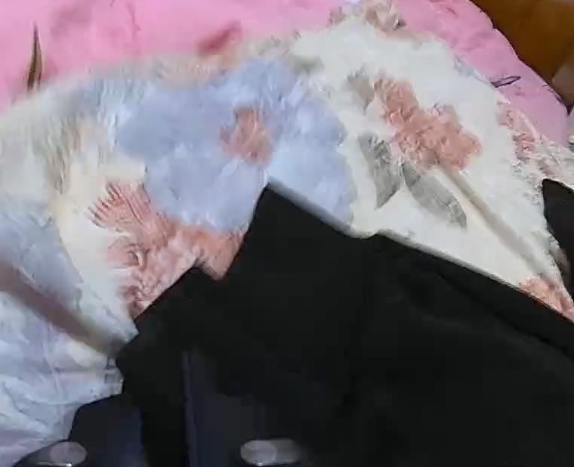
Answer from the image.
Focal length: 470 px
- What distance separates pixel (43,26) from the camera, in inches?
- 12.2 inches.
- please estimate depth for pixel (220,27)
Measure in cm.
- 43.4 centimetres.
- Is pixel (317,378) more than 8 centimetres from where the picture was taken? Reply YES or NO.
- YES.
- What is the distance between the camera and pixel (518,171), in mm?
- 396 millimetres.
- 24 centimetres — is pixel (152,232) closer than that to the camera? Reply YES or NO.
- YES.
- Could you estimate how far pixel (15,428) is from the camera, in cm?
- 10.8 centimetres.
